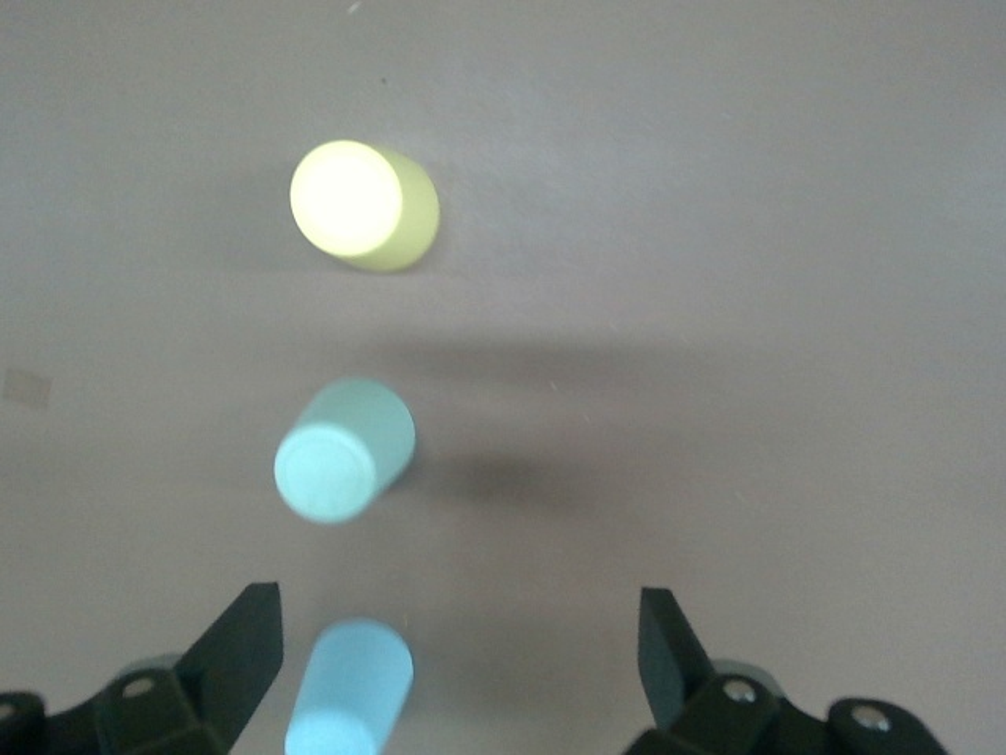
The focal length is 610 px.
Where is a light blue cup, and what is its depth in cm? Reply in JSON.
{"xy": [351, 441], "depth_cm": 32.2}
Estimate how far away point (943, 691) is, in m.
0.449
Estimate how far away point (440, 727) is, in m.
0.457
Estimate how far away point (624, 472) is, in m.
0.416
